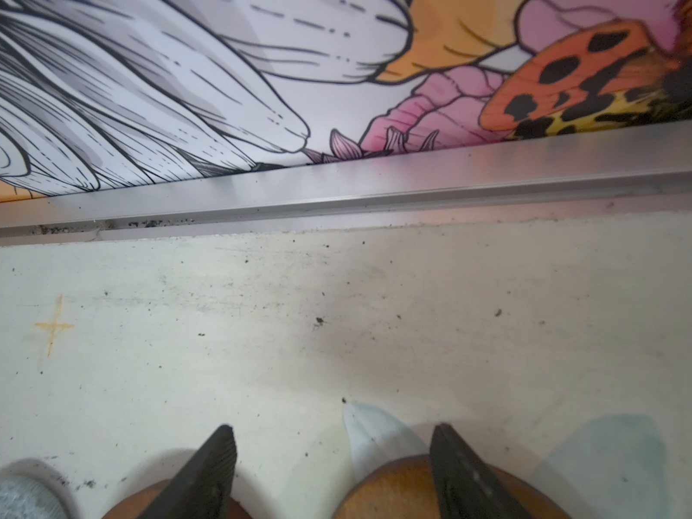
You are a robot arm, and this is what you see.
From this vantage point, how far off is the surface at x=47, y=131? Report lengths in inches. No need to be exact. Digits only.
6
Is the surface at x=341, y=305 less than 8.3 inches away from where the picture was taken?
Yep.
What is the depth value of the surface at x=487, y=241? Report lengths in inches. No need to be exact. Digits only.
5
